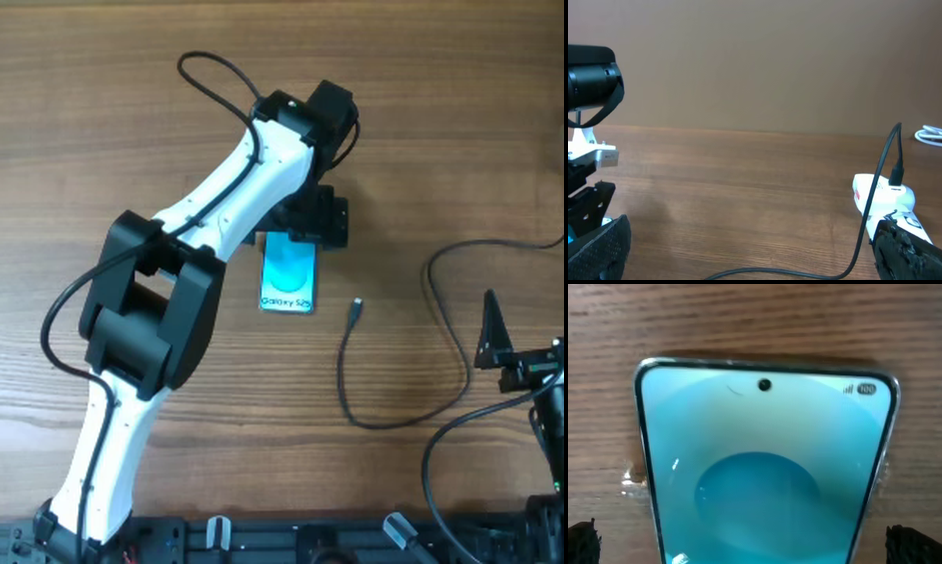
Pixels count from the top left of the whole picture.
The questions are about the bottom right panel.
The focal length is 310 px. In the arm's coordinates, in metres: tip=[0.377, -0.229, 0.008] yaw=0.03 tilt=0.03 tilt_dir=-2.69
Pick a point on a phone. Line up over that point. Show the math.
Phone: pixel (763, 488)
Where the gripper would land: (747, 518)
Gap right in the picture: about 0.004 m
Gap up in the picture: about 0.013 m
Picture right, in the arm's axes = (cos(yaw), sin(yaw)) = (cos(0.03), sin(0.03)) = (1.000, 0.030)
Picture up, in the arm's axes = (-sin(yaw), cos(yaw)) = (-0.030, 1.000)
Move = gap right * picture right + gap up * picture up = 0.004 * (1.000, 0.030) + 0.013 * (-0.030, 1.000) = (0.004, 0.013) m
Target = tip + move = (0.377, -0.229) + (0.004, 0.013) = (0.381, -0.216) m
Length of the move = sqrt(0.004^2 + 0.013^2) = 0.014 m
Already lined up (within 0.02 m)? 0.014 < 0.02, so yes
